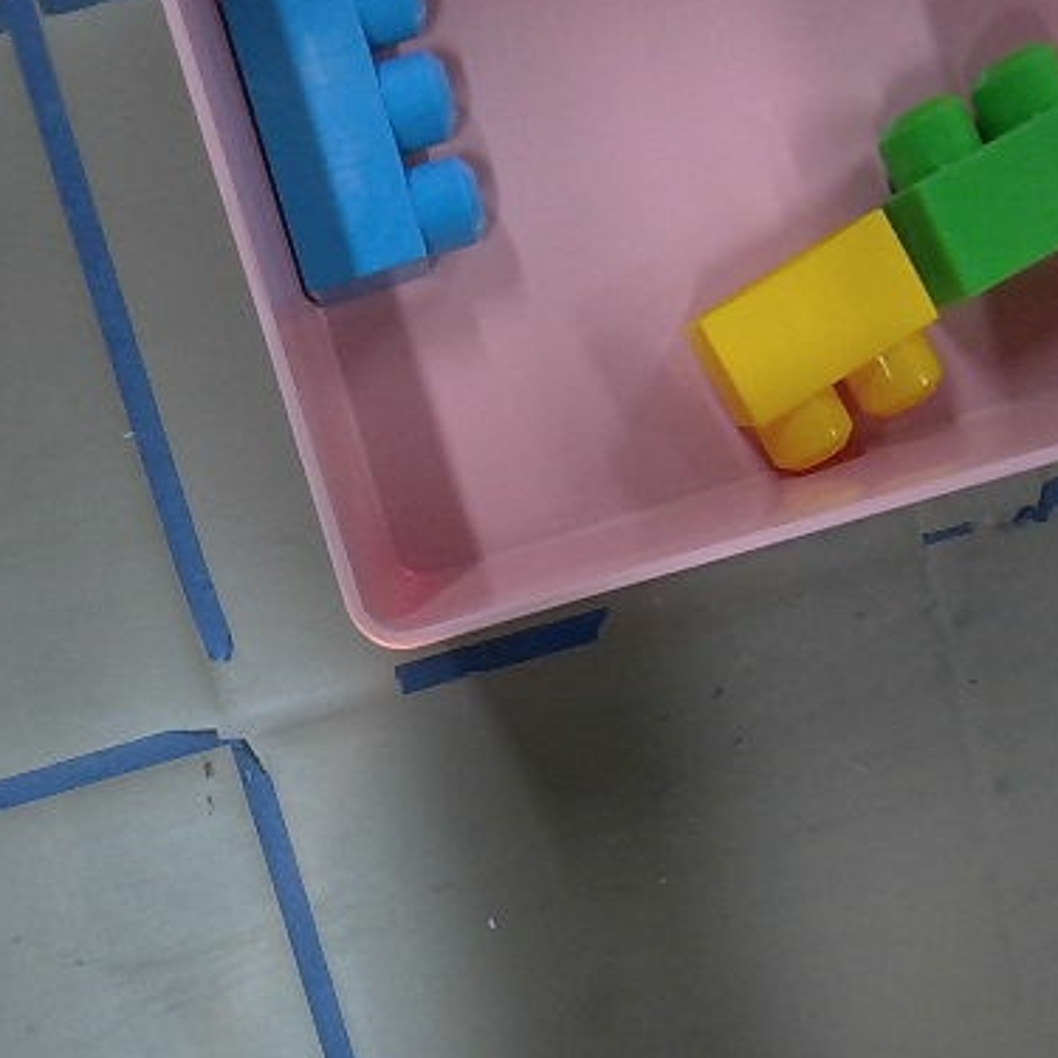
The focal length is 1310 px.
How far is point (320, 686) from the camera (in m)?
0.444
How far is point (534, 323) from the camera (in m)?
0.425
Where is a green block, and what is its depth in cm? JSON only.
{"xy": [994, 193], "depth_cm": 39.0}
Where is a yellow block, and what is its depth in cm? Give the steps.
Location: (844, 303)
Endpoints: (717, 385), (911, 265)
Span in pixels = sqrt((911 - 717)^2 + (385 - 265)^2) = 228 px
True span: about 6.7 cm
Distance from the camera = focal length * true span / span in pixels = 1310 * 6.7 / 228 = 38.5 cm
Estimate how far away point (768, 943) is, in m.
0.457
